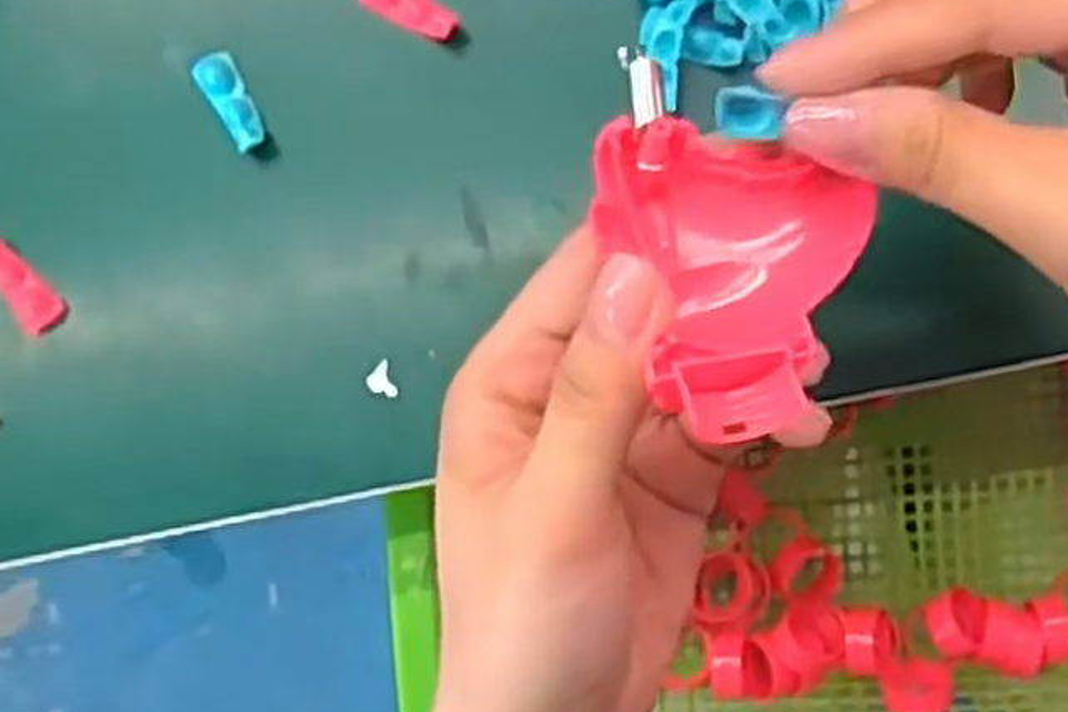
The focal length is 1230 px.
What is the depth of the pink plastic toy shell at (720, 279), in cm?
23.4
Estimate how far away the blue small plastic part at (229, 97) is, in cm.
33.1
